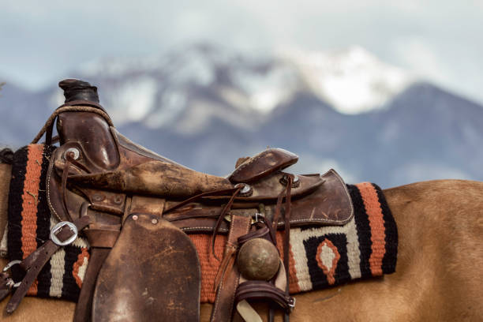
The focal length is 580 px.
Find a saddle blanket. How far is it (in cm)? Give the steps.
Position in the image: (307, 242)
Edge pixels: (10, 226), (395, 252)
Apparent span = √((395 − 10)² + (252 − 226)²) = 386 px
Physical span ≈ 77.4 cm
Depth = focal length × physical span ÷ apparent span = 580 × 77.4 ÷ 386 = 116.3 cm
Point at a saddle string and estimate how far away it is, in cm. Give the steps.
Position in the image: (221, 220)
Edge pixels: (214, 256), (239, 185)
Apparent span = √((239 − 214)² + (256 − 185)²) = 75 px
Physical span ≈ 15.2 cm
Depth = focal length × physical span ÷ apparent span = 580 × 15.2 ÷ 75 = 117.5 cm
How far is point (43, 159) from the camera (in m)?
1.188
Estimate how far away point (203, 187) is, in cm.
118.4
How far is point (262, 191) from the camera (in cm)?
121.8
